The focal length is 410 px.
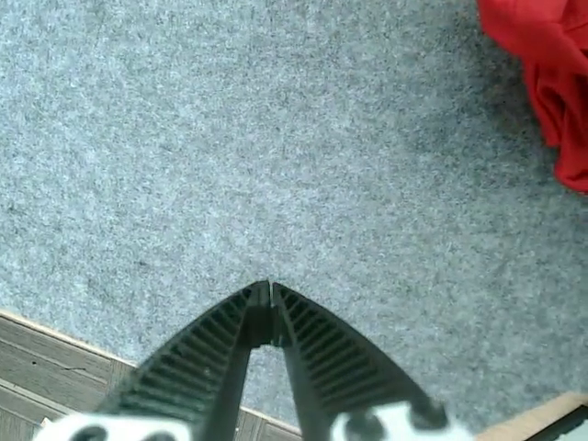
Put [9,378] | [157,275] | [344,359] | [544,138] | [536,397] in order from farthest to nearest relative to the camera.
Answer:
[9,378] > [157,275] > [536,397] > [544,138] > [344,359]

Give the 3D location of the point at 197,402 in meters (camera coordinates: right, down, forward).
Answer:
(-0.019, 0.036, 0.082)

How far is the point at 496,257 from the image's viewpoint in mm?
231

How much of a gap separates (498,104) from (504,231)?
68 mm

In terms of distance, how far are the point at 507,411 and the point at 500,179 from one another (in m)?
0.14

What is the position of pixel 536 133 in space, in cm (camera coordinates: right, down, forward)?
(12.6, -4.5, 21.5)

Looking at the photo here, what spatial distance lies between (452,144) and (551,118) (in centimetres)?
4.6

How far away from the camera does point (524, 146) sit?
0.22 meters

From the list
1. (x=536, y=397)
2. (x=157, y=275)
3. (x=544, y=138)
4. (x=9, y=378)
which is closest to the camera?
(x=544, y=138)

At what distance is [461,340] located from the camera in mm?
244

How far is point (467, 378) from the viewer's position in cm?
24.8

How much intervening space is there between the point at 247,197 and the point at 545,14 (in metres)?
0.17

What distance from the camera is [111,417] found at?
0.07m

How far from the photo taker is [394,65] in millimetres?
225

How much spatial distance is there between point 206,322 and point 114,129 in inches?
8.07

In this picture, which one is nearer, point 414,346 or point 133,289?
point 414,346

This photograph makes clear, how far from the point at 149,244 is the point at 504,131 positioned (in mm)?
226

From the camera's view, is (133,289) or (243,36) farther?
(133,289)

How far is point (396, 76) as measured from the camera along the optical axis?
225mm

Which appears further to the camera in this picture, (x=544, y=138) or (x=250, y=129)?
(x=250, y=129)

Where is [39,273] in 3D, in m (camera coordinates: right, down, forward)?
(-0.186, 0.038, 0.305)

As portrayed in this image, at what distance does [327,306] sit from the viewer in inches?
10.25

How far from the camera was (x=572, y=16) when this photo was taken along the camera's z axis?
0.17 meters
